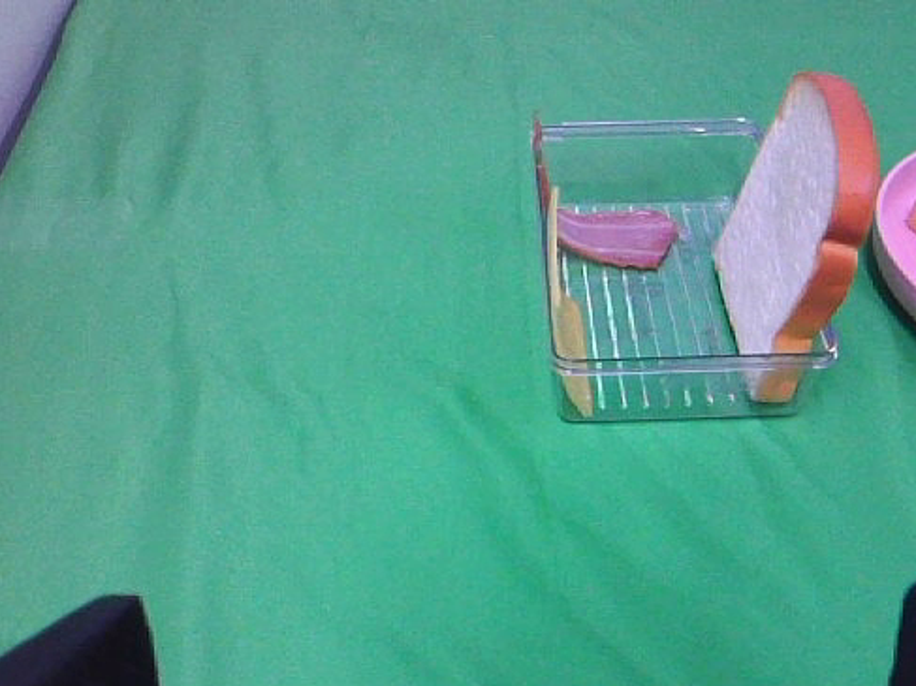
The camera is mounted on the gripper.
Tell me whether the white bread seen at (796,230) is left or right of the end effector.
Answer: right
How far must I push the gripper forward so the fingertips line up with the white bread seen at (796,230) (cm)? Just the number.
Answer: 31.8
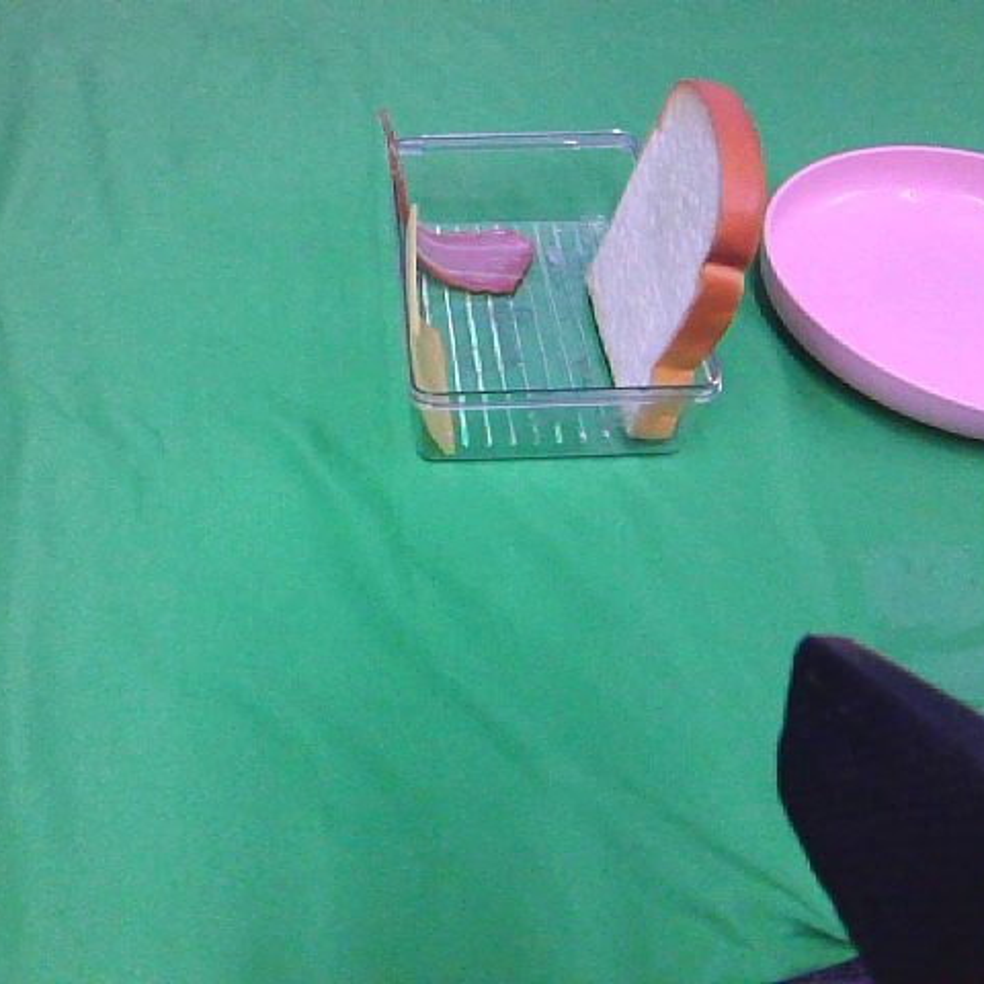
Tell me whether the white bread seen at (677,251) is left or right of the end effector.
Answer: right
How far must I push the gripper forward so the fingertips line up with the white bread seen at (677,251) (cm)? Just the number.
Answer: 31.8
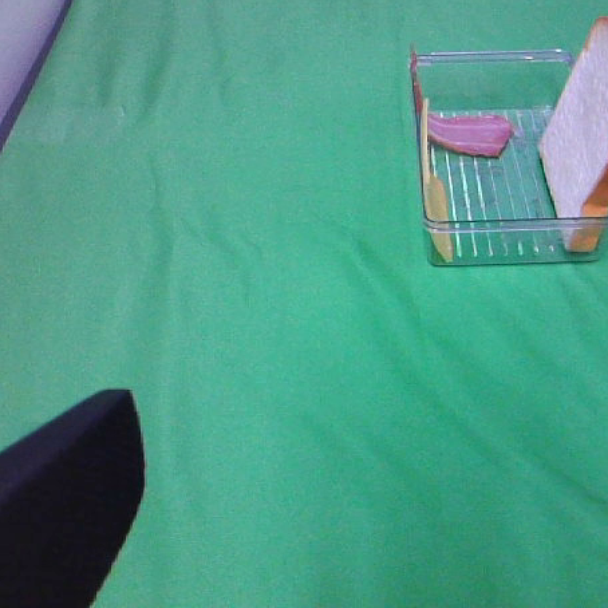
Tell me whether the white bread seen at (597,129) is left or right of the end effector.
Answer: right
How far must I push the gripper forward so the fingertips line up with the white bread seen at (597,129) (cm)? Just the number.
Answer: 31.8
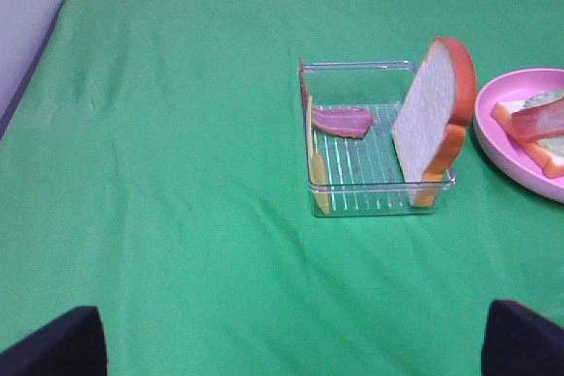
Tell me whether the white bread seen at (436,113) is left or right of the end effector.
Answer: right
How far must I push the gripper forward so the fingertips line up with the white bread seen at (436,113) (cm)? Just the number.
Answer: 31.5
